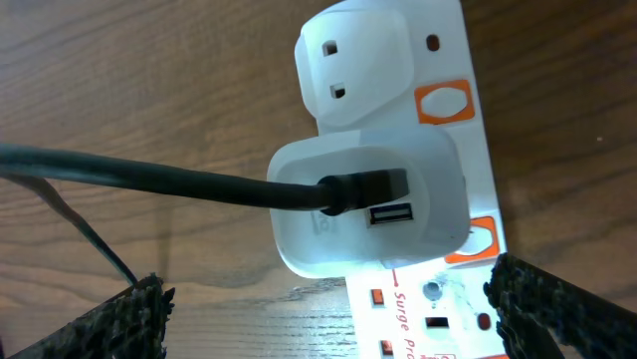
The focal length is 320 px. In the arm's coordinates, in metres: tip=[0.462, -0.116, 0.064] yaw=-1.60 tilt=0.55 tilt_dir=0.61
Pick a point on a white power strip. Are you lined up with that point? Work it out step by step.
White power strip: pixel (394, 80)
Where the gripper would land: (332, 279)
Gap right in the image ≈ 0.018 m
Gap up in the image ≈ 0.073 m
Image right, in the arm's axes = (cos(yaw), sin(yaw)) = (cos(-1.60), sin(-1.60)) = (-0.029, -1.000)
Image up, in the arm's axes = (-sin(yaw), cos(yaw)) = (1.000, -0.029)
Move = gap right × image right + gap up × image up = 0.018 × (-0.029, -1.000) + 0.073 × (1.000, -0.029) = (0.072, -0.020) m
Target = tip + move = (0.462, -0.116) + (0.072, -0.020) = (0.534, -0.136) m
Length of the move = √(0.072² + (-0.020)²) = 0.075 m
Lined up (within 0.02 m)? 0.075 ≥ 0.02, so no
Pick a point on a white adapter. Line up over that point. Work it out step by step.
White adapter: pixel (394, 234)
Where the gripper would land: (332, 279)
Gap right in the image ≈ 0.020 m
Gap up in the image ≈ 0.018 m
Image right, in the arm's axes = (cos(yaw), sin(yaw)) = (cos(-1.60), sin(-1.60)) = (-0.029, -1.000)
Image up, in the arm's axes = (-sin(yaw), cos(yaw)) = (1.000, -0.029)
Move = gap right × image right + gap up × image up = 0.020 × (-0.029, -1.000) + 0.018 × (1.000, -0.029) = (0.017, -0.021) m
Target = tip + move = (0.462, -0.116) + (0.017, -0.021) = (0.479, -0.137) m
Length of the move = √(0.017² + (-0.021)²) = 0.027 m
Lined up to begin with (within 0.02 m)? 0.027 ≥ 0.02, so no
